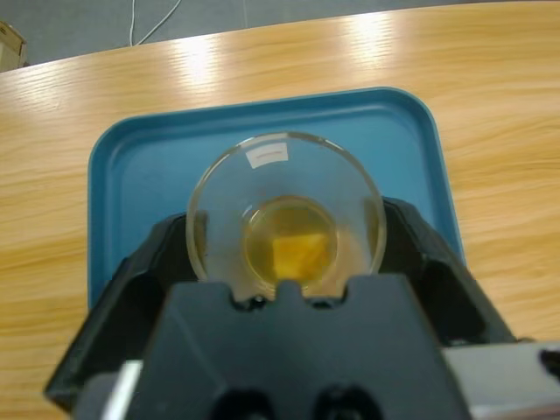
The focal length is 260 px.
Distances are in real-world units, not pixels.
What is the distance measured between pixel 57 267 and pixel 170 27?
4.405ft

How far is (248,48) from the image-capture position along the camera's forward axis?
0.195m

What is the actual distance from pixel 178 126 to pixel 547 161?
0.260 metres

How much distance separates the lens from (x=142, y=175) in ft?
0.601

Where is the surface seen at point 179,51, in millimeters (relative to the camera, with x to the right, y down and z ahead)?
(-81, -134, 197)

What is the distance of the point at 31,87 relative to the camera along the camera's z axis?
0.649 feet

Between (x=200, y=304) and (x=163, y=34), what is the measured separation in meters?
1.450

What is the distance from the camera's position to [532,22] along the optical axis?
192mm

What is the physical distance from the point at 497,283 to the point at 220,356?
0.191m

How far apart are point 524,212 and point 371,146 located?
111 millimetres

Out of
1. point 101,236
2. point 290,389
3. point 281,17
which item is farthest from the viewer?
point 281,17

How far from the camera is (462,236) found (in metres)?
0.171

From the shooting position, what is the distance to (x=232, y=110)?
0.179 m

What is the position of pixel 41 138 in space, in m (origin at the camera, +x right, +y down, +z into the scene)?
(-0.184, -0.067, 0.192)

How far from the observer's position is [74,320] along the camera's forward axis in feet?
0.562

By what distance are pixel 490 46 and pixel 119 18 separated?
1534mm

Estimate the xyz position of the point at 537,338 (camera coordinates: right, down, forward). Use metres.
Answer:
(0.159, 0.070, 0.159)

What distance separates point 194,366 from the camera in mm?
44

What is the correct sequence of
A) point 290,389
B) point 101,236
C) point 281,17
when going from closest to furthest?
point 290,389 < point 101,236 < point 281,17

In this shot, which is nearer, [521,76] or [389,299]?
[389,299]

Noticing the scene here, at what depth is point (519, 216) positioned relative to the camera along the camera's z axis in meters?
0.171

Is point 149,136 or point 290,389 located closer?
point 290,389

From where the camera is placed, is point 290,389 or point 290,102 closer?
point 290,389
